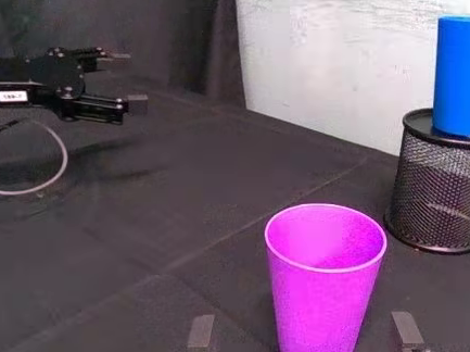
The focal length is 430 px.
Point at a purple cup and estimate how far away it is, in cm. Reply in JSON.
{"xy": [327, 249], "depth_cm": 26.2}
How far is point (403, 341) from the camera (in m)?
0.146
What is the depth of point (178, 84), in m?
0.966
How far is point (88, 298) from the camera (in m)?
0.293
